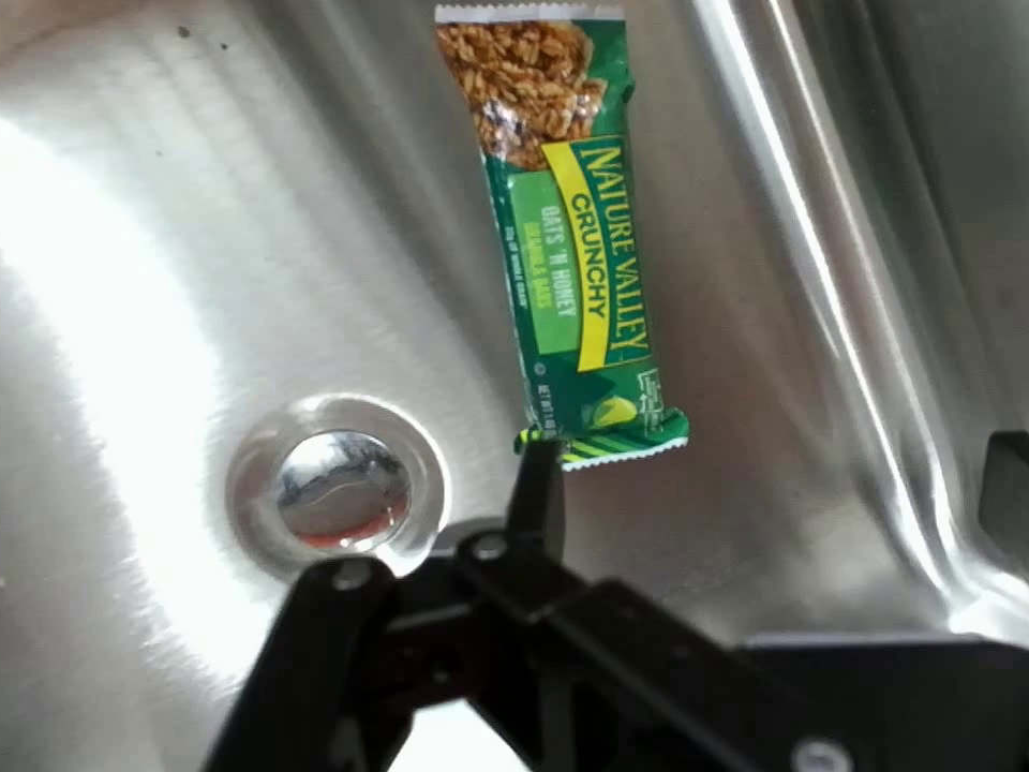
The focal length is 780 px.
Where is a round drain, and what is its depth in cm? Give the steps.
Pixel: (334, 475)
Endpoints: (227, 486), (444, 484)
Apparent size = √((444 − 227)² + (486 − 484)²) = 217 px
True size ≈ 6.7 cm
Depth = focal length × true size / apparent size = 780 × 6.7 / 217 = 24.1 cm
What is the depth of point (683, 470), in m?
0.27
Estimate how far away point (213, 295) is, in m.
0.23
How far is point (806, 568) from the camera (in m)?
0.28
